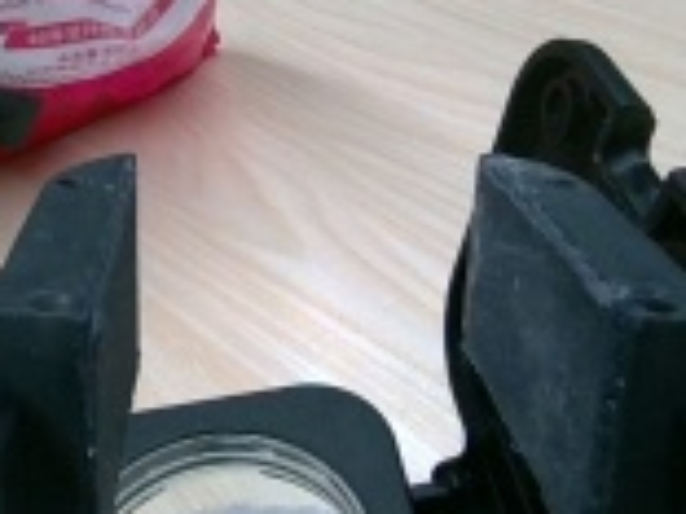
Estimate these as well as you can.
Straight-line distance, the flipped-up black lid at 587,112 to the point at 375,419: 0.092 m.
The vector from the point at 222,257 to the point at 138,103 has a length of 0.113 m.
Looking through the camera, the flipped-up black lid at 587,112 is about 0.116 m away.
Of the point at 94,274 and the point at 222,257, the more distant from the viewpoint is the point at 222,257.
